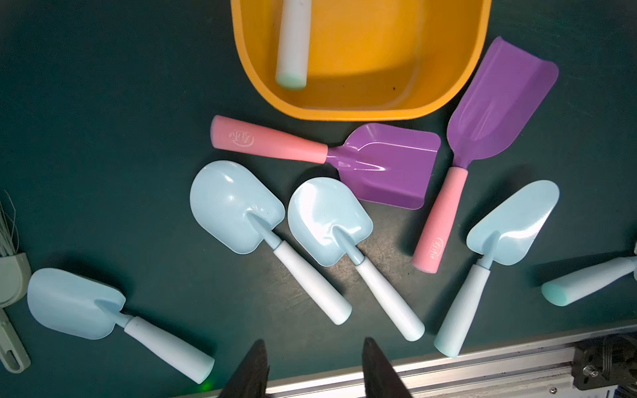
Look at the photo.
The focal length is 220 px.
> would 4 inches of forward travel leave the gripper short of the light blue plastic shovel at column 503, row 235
Yes.
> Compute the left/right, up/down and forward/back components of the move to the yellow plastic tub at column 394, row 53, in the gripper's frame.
Right 2.9 inches; up 4.5 inches; forward 7.1 inches.
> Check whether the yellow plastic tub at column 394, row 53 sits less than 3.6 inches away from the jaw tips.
No.
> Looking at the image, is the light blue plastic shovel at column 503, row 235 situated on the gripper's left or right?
Right.
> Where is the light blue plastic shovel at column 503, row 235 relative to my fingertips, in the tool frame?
Right 8.2 inches; down 1.9 inches; forward 5.7 inches.
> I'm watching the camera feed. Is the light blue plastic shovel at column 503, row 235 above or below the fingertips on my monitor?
Above.
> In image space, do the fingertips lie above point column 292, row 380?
Yes.
